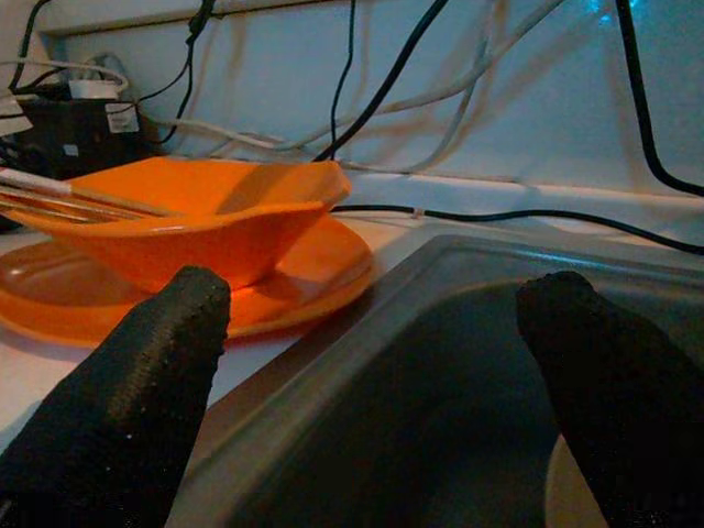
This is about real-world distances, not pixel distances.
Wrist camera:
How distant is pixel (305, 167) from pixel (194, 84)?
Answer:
286 mm
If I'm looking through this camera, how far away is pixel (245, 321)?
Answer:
217 mm
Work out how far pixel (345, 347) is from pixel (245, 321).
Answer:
51 mm
